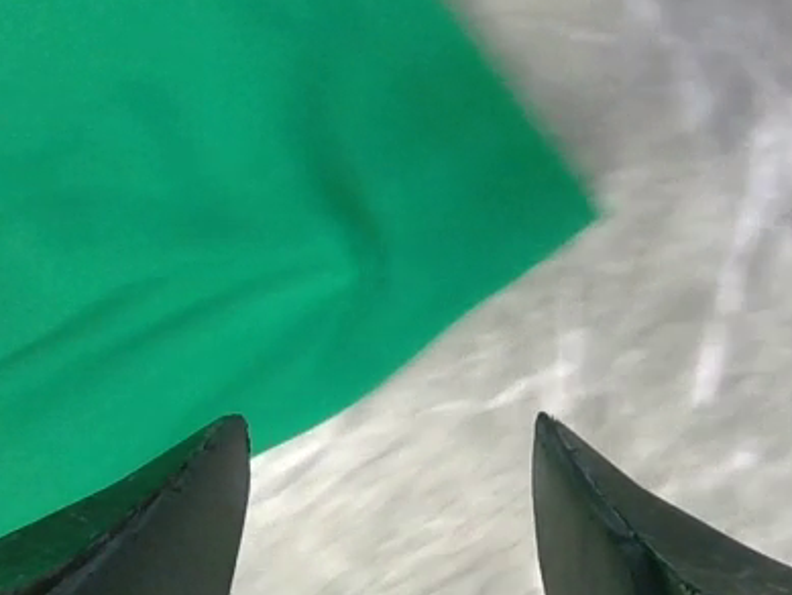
Moving straight along its axis, the tool tip reaches the level of the green t-shirt at pixel 53,159 after 8.1 centimeters.
Relative to the jaws, the side-to-side position of the green t-shirt at pixel 53,159 is 8.7 centimeters to the left.
